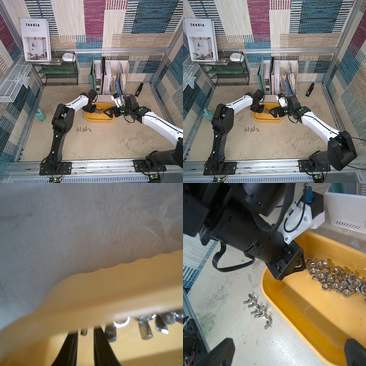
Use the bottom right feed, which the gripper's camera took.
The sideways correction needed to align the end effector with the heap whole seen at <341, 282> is 10.9 cm right.
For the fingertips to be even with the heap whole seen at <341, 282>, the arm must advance 16.0 cm.
